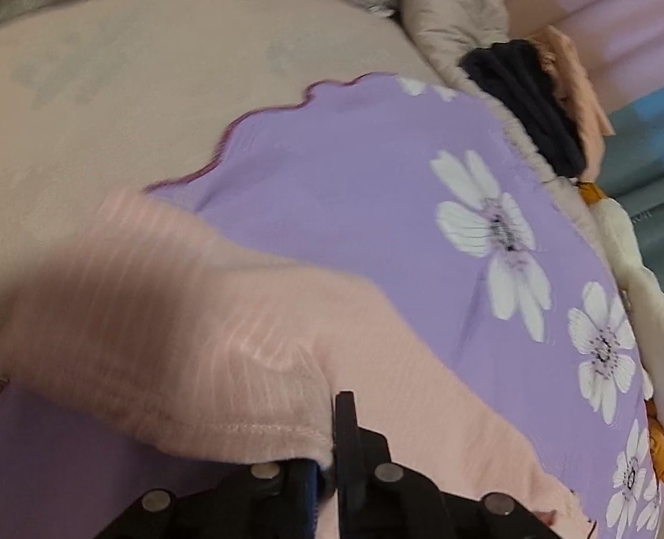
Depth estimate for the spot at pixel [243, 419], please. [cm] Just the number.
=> 9.5
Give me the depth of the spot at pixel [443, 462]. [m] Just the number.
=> 0.167
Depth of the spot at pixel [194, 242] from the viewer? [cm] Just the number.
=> 13.6
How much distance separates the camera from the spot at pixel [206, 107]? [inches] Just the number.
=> 7.2
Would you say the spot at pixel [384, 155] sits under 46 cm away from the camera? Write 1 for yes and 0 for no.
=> 1
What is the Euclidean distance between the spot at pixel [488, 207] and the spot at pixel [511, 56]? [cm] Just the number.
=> 30.9
